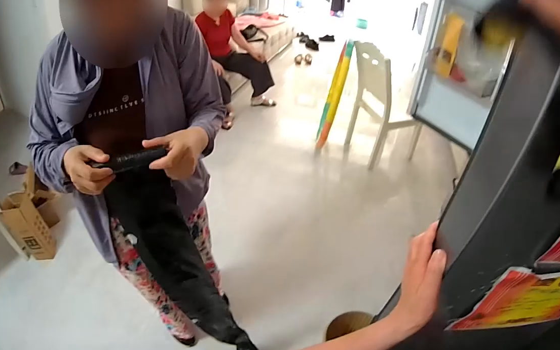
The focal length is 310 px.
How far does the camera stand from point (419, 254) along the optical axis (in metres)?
0.377

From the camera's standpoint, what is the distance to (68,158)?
18.29 inches

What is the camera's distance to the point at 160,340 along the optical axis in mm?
1335

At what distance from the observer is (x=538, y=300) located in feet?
1.161

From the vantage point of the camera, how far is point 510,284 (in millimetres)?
324

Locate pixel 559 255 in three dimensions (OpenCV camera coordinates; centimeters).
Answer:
(34.8, 11.6, 26.9)

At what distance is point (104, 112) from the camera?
607 mm

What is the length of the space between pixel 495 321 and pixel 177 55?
33.54 inches

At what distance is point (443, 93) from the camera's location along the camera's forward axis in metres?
1.157

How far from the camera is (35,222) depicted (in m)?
1.470

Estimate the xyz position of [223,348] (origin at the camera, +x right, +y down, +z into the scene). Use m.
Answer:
(-0.287, 0.827, 1.307)

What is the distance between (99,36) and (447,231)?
0.647 meters

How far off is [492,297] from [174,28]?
0.802 meters

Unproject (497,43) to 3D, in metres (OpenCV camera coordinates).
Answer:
(0.170, -0.101, 0.186)

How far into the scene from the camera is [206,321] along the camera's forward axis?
99.8 cm
